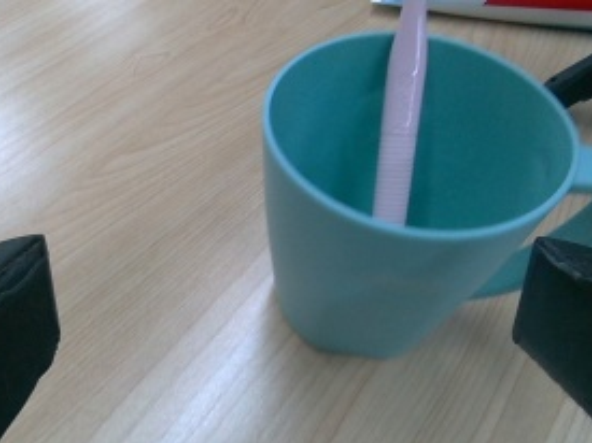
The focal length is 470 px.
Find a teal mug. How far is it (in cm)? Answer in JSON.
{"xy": [375, 278], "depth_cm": 13.0}
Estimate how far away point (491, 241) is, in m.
0.11
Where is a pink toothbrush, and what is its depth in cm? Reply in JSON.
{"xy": [405, 69], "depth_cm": 15.3}
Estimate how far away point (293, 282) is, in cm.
16.4
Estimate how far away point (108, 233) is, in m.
0.23
